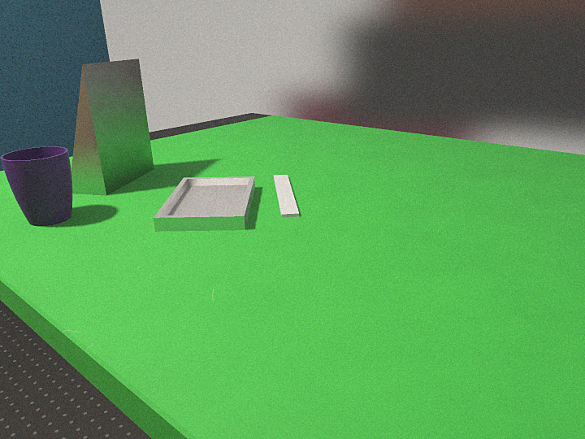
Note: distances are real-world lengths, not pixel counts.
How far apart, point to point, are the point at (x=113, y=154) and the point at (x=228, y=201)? 170 millimeters
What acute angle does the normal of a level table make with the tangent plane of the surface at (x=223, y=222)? 0 degrees
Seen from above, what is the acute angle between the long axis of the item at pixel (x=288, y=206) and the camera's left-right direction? 84 degrees
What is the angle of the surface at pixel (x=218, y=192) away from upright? 90 degrees
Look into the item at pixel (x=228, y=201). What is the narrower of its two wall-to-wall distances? 78 millimeters
